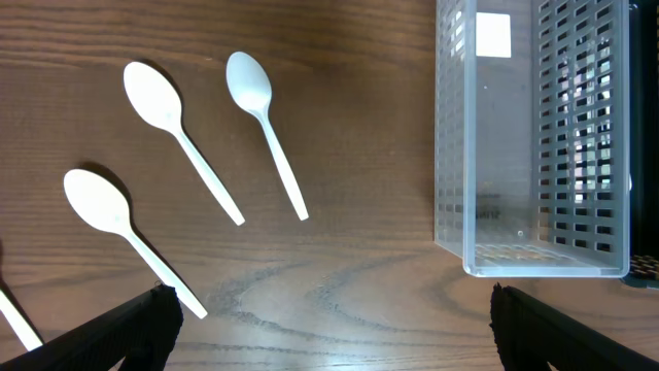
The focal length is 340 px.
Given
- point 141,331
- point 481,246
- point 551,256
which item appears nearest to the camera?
point 141,331

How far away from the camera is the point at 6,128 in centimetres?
28.8

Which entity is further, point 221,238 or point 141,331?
point 221,238

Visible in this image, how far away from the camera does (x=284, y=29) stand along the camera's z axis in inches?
12.46

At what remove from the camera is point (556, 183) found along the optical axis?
30.5cm

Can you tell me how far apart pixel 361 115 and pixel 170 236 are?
8.21 inches

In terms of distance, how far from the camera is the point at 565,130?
11.69 inches

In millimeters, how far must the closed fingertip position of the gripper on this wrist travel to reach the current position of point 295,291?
226

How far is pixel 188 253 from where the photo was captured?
301 millimetres

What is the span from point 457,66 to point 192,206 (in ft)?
0.843

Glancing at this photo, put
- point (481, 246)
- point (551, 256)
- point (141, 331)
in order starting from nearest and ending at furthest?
1. point (141, 331)
2. point (551, 256)
3. point (481, 246)

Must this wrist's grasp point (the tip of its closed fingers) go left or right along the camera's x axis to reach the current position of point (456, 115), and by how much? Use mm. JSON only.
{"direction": "right", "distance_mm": 100}

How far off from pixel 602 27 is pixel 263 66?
0.285 m

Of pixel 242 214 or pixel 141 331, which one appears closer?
pixel 141 331

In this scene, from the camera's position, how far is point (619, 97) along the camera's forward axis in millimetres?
248

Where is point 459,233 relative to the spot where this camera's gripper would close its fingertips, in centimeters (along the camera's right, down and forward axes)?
(9.8, 0.2, 15.8)

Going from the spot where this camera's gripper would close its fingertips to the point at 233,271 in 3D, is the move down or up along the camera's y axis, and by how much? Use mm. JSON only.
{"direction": "down", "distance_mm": 44}

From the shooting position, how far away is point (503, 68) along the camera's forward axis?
0.336 m

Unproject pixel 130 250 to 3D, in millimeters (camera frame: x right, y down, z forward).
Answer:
(-180, 58, 295)

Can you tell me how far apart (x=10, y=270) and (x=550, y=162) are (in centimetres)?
49.3

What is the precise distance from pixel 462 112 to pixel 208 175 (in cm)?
22.2

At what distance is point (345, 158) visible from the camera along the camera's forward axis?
0.319m

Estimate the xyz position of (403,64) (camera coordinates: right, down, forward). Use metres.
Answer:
(0.070, -0.119, 0.328)

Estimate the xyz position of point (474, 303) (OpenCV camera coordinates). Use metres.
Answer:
(0.140, 0.115, 0.327)

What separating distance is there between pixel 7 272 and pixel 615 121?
20.04 inches

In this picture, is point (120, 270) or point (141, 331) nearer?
point (141, 331)

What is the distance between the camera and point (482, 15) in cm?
33.6
